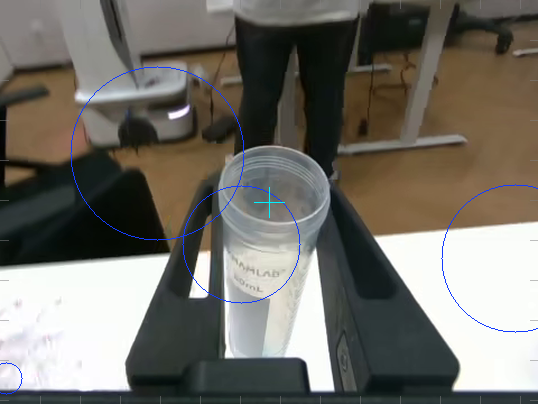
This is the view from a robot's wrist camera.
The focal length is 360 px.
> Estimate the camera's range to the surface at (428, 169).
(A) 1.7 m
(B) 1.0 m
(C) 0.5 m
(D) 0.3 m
A
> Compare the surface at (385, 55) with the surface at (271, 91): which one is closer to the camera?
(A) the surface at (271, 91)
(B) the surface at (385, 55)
A
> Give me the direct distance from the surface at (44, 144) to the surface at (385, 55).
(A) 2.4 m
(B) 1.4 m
A
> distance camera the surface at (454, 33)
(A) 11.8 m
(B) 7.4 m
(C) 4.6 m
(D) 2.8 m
D
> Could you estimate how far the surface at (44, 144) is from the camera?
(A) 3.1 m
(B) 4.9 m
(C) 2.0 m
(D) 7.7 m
C
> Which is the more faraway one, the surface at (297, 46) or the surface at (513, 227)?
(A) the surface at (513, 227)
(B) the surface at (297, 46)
B
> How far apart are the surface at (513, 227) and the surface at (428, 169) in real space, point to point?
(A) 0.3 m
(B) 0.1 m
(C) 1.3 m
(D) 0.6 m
C
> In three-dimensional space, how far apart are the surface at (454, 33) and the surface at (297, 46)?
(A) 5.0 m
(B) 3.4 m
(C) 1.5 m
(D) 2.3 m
D
